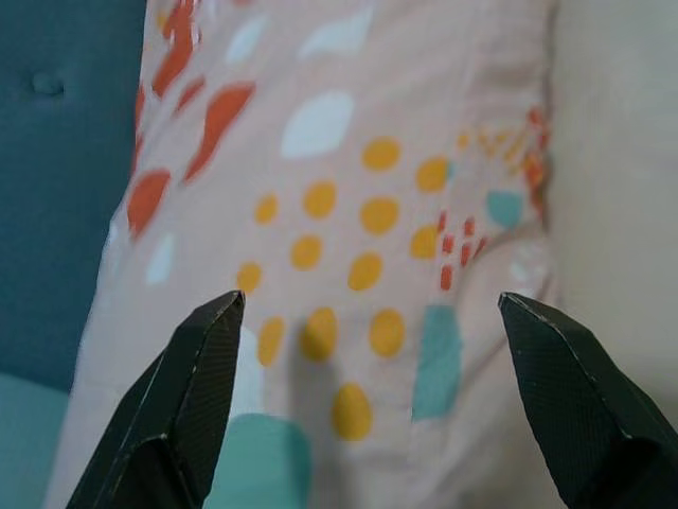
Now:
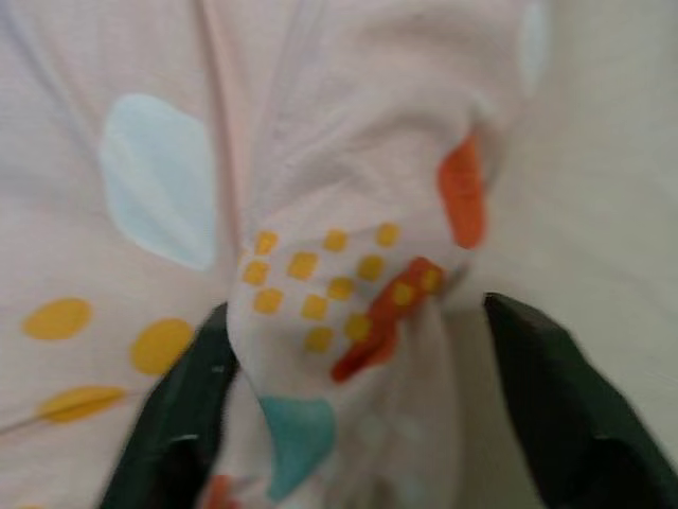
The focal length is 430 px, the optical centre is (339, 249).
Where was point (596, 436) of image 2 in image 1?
on the gripper
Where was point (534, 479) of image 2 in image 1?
on the gripper
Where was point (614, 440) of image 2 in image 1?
on the gripper
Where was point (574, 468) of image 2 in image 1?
on the gripper
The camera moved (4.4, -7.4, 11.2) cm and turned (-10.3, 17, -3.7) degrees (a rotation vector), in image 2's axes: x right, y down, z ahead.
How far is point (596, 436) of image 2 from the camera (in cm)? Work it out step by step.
Match in image 1: it moves with the camera, so can't triangulate
Estimated depth ≈ 7.0 cm
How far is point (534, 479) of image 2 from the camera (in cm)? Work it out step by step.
Match in image 1: it moves with the camera, so can't triangulate
Estimated depth ≈ 8.3 cm
